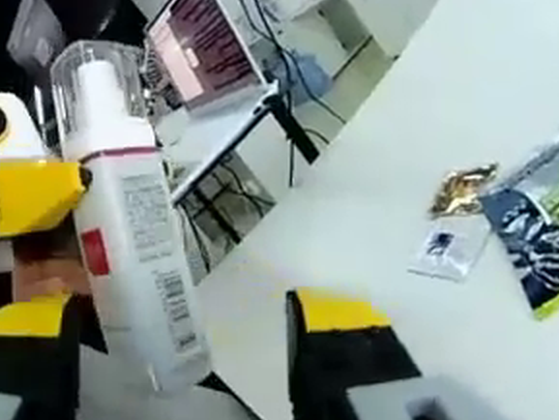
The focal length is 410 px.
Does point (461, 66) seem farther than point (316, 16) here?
No

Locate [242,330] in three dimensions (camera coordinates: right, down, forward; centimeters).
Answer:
(-3.5, 13.3, 43.5)

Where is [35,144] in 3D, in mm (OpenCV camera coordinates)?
(-150, -36, 217)

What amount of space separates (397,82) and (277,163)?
1.619 m

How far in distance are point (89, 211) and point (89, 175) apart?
0.012 meters

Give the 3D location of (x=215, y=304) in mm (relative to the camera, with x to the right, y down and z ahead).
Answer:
(-76, 123, 512)

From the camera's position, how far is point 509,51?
1.574 ft

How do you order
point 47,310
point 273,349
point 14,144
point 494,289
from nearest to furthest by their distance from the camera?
point 47,310
point 14,144
point 494,289
point 273,349

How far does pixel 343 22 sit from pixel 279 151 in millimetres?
2080

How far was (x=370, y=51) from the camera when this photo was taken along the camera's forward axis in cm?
362.0

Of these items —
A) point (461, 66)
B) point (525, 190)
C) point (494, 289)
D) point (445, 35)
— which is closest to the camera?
point (494, 289)

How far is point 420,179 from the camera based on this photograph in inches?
17.41

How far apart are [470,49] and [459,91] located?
0.408 ft

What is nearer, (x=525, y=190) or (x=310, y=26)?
(x=525, y=190)

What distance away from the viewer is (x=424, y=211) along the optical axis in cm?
39.6

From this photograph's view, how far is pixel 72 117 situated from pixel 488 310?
0.931ft

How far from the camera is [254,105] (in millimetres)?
630

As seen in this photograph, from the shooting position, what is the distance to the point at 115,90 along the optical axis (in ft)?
0.405

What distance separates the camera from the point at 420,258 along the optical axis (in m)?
0.353

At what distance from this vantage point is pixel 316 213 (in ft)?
1.777

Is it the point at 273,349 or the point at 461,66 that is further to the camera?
the point at 461,66

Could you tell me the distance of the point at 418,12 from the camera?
248.3cm

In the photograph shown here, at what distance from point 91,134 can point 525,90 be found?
465 mm
